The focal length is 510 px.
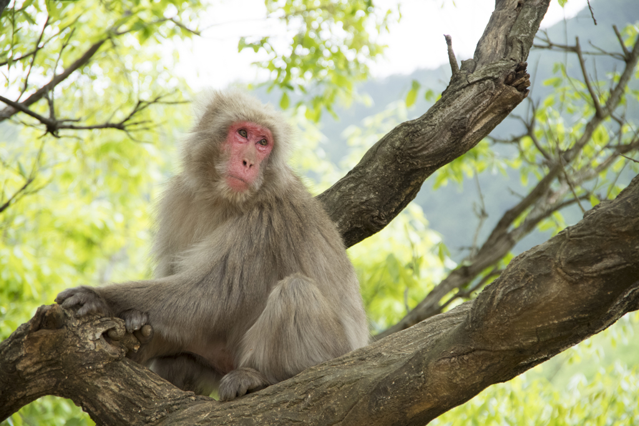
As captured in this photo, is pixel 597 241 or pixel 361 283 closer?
pixel 597 241

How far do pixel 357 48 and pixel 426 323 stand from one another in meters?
5.24

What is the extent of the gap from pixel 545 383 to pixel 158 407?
239 inches

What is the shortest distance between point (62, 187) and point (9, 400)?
7.85m

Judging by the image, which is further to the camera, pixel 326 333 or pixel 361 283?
pixel 361 283

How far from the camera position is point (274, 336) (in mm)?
3002

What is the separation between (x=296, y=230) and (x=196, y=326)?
90cm

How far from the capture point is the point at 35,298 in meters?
6.34

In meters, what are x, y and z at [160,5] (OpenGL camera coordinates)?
(-1.63, 2.12, -5.25)

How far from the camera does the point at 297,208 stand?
11.9ft

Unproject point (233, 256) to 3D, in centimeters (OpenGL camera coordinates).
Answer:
(-55, -28, -329)

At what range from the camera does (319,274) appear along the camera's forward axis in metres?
3.45

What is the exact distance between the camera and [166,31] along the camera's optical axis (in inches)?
275

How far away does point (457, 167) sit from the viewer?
20.3ft

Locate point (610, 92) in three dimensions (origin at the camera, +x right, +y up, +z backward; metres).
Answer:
(3.15, 1.30, -5.55)

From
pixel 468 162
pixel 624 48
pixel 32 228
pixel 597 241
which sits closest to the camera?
pixel 597 241

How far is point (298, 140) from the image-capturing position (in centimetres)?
439

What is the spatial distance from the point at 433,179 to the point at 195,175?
41.9 feet

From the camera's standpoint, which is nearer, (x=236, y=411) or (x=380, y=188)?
(x=236, y=411)

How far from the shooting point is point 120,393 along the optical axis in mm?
2691

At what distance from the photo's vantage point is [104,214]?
29.0 feet

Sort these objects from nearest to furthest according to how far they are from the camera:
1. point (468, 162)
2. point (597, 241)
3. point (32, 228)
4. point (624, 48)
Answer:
point (597, 241) → point (624, 48) → point (468, 162) → point (32, 228)

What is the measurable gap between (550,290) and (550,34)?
14204 millimetres
